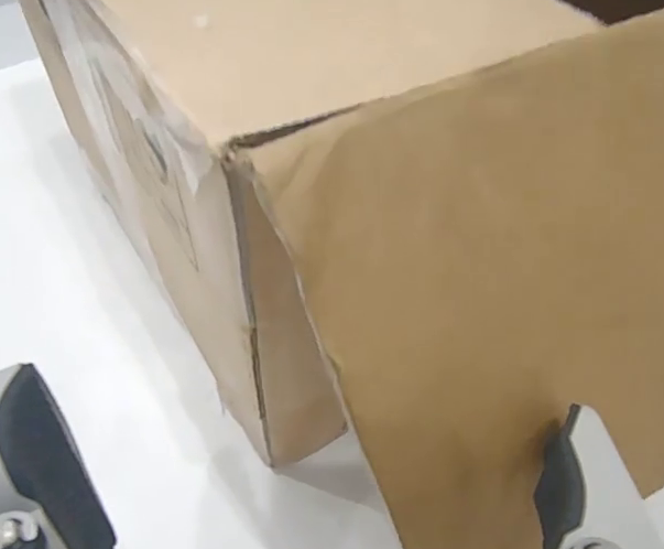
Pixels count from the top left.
closer one (the spot at column 508, row 271, the spot at column 287, row 366) = The spot at column 508, row 271
the spot at column 595, row 448/the spot at column 610, row 212 farther from lens = The spot at column 610, row 212
the spot at column 595, row 448 to the spot at column 46, row 147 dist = 37 cm
farther one between the spot at column 46, row 147 and the spot at column 558, row 519 = The spot at column 46, row 147
Euclidean the spot at column 287, row 366–the spot at column 508, row 271 = 7 cm
Euclidean the spot at column 610, row 212–the spot at column 318, row 409 = 12 cm
